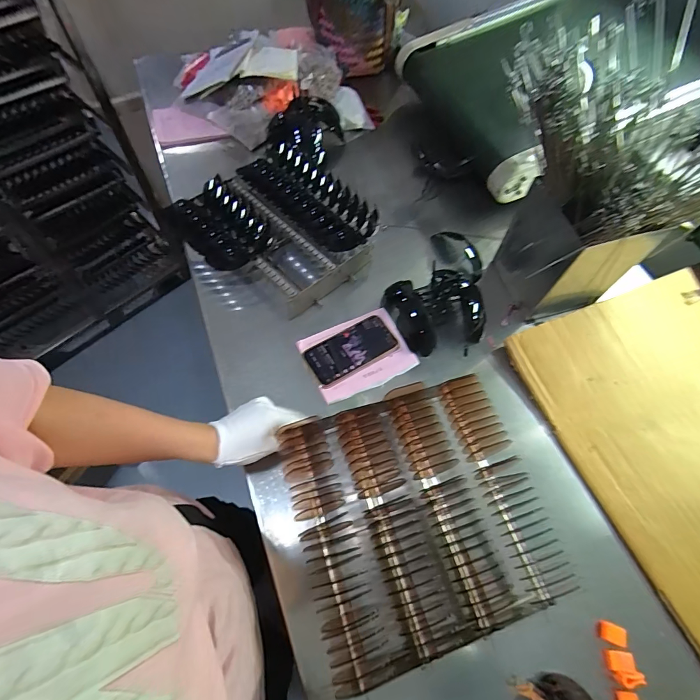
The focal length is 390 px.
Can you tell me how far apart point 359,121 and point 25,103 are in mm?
844

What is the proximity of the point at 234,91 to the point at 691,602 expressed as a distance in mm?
1236

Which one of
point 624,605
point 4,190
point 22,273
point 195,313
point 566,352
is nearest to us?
point 624,605

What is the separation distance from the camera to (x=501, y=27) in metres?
0.93

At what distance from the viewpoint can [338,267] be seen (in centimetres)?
69.4

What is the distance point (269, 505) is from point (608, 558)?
19.01 inches

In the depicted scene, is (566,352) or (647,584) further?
(566,352)

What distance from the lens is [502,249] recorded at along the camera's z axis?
0.76 metres

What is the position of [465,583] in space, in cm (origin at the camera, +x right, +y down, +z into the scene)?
(16.3, 32.9, 54.7)

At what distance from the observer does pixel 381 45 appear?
3.318ft

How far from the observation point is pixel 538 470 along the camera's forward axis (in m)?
0.60

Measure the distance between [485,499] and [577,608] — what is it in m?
0.17

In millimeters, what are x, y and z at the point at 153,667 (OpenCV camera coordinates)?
(-121, 195, 239)

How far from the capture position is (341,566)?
1.797 feet

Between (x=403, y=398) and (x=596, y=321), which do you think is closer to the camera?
(x=403, y=398)

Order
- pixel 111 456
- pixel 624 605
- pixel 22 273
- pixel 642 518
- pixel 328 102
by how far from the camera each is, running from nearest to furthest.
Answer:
pixel 111 456, pixel 624 605, pixel 642 518, pixel 328 102, pixel 22 273

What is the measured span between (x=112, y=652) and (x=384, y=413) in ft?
1.49

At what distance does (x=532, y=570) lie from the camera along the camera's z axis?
55.9 cm

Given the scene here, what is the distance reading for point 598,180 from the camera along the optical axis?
0.52m

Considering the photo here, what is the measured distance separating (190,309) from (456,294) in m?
1.29

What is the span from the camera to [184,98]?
35.95 inches

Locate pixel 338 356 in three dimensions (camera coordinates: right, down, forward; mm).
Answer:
(-19, 10, 657)

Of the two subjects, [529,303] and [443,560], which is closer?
[443,560]
